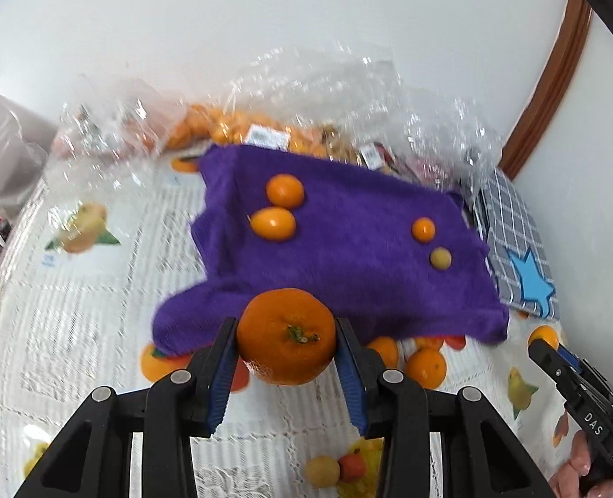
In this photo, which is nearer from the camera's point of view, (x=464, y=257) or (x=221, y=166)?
(x=221, y=166)

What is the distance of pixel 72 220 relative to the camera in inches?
7.94

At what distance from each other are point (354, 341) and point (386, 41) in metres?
0.486

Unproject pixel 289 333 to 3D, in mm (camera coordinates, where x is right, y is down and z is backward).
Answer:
(-6, 32, -100)

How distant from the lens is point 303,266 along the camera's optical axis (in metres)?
0.261

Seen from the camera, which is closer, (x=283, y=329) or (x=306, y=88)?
(x=283, y=329)

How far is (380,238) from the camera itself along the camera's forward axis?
0.320 metres

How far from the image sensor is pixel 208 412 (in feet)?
0.212

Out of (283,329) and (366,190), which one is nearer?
(283,329)

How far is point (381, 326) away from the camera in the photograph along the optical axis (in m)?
0.219

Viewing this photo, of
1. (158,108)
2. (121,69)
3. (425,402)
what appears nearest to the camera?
(425,402)

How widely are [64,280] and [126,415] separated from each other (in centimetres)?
20.4

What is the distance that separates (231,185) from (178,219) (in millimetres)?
65

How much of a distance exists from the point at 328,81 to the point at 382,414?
42.7 centimetres

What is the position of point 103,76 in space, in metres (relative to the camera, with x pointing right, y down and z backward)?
(-0.326, -0.291, -0.287)

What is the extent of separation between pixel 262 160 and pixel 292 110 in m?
0.120

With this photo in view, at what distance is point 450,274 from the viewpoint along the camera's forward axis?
0.324 meters

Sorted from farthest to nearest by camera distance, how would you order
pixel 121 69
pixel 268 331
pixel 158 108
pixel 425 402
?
pixel 121 69
pixel 158 108
pixel 268 331
pixel 425 402

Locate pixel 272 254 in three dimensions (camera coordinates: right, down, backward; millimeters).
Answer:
(-33, 5, -259)

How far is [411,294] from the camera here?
0.280 metres

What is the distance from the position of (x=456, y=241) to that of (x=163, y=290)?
1.202ft

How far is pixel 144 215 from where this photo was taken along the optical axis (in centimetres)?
24.5

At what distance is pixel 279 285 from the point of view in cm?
24.0
